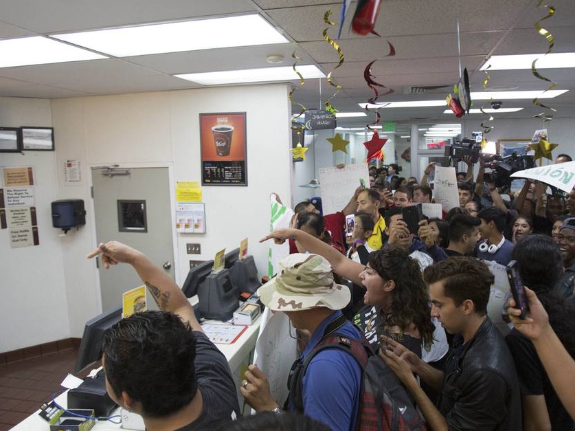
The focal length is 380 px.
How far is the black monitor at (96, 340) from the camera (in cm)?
212.5
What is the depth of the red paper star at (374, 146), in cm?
391.8
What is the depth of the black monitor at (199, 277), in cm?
333.6
